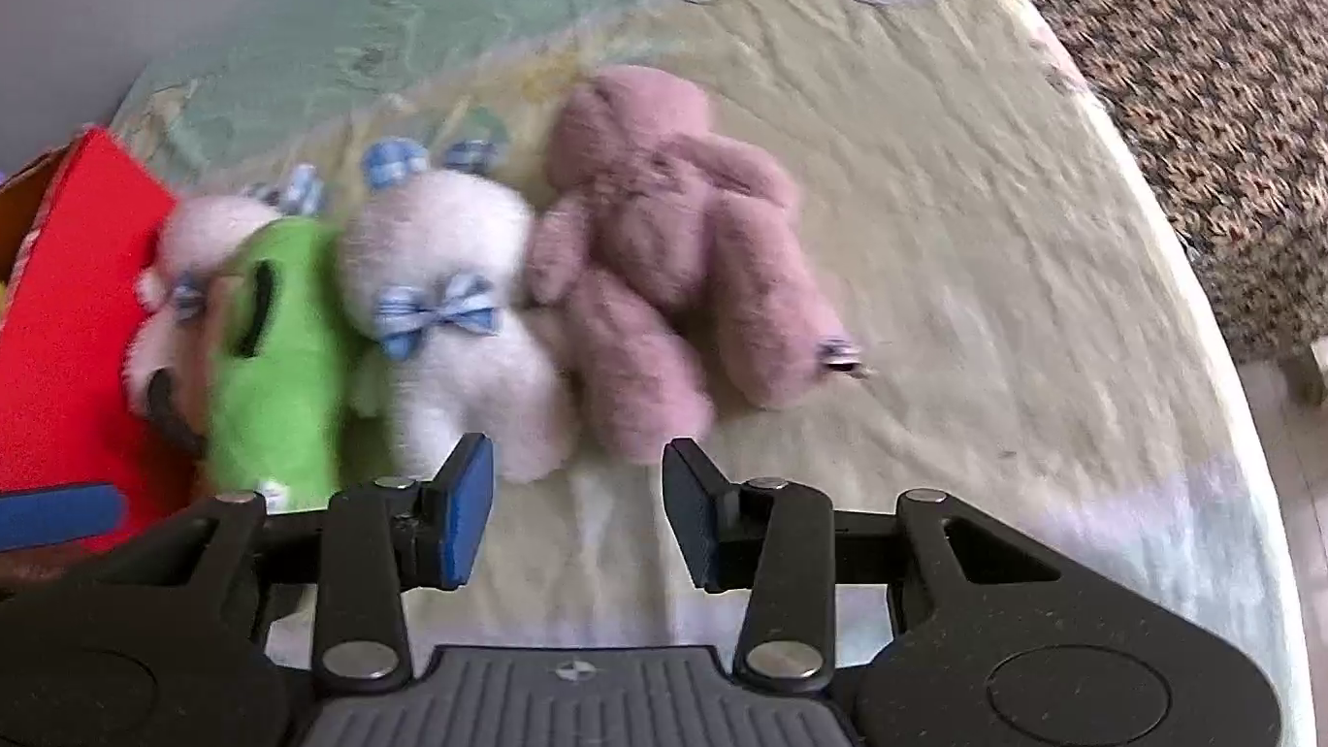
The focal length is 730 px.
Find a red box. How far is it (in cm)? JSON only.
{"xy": [70, 232], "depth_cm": 26.8}
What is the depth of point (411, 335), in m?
0.237
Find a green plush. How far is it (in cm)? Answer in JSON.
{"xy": [285, 345], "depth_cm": 24.2}
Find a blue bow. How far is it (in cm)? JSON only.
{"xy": [404, 314], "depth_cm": 23.7}
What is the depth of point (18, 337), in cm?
23.1
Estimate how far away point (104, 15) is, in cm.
63.4
